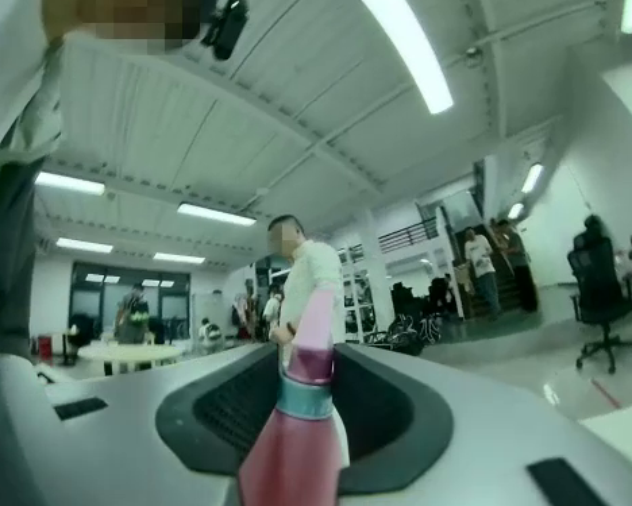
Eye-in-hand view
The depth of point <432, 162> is 2.78 m.
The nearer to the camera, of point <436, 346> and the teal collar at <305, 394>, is the teal collar at <305, 394>.
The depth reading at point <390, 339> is 2.36 m.
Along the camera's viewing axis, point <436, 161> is 2.75 m out.
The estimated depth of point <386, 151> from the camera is 2.50 m.
